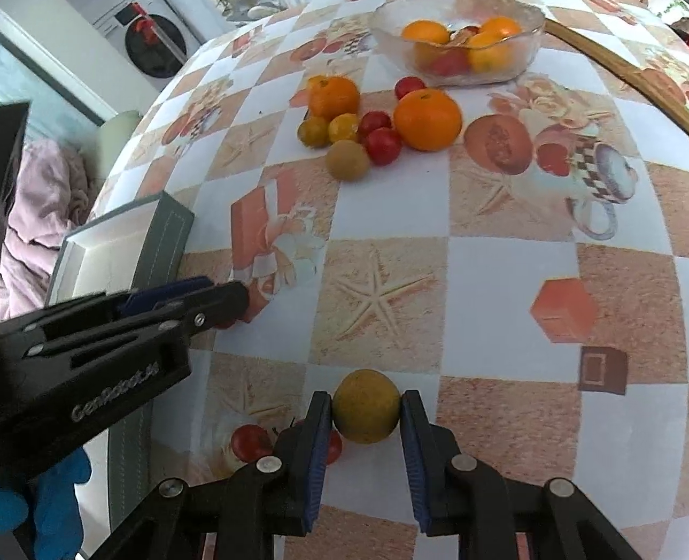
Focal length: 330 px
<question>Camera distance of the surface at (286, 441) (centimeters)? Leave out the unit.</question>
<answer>8.3</answer>
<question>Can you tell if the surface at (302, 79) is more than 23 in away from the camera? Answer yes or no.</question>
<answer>no</answer>
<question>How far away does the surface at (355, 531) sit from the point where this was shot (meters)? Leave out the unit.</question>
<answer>0.114</answer>
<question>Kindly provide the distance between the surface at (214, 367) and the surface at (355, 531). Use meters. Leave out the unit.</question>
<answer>0.116</answer>
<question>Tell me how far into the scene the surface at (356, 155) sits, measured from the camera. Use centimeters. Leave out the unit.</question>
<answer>17.1</answer>
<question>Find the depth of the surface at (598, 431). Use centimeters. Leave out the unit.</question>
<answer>9.4</answer>
